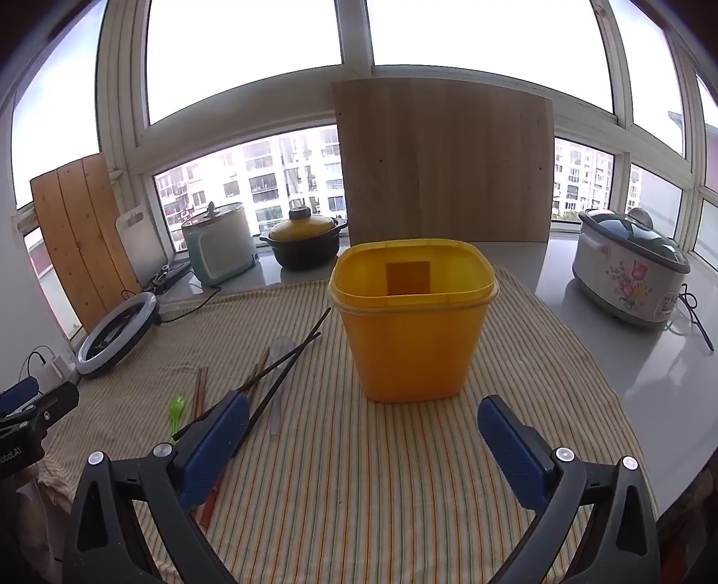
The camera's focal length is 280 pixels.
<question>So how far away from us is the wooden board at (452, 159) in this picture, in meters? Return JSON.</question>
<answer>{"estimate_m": 0.541}</answer>
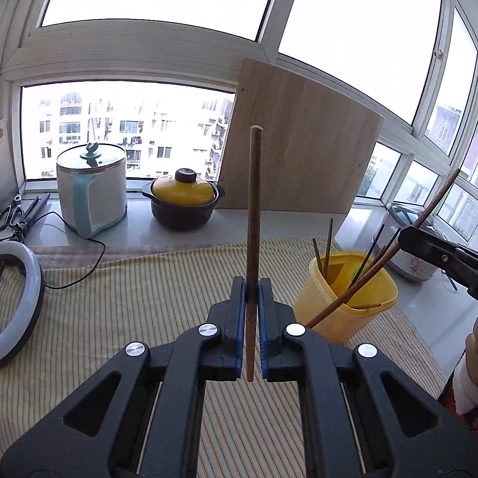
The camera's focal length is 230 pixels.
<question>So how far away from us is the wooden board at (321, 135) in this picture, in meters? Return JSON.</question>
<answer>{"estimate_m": 0.642}</answer>
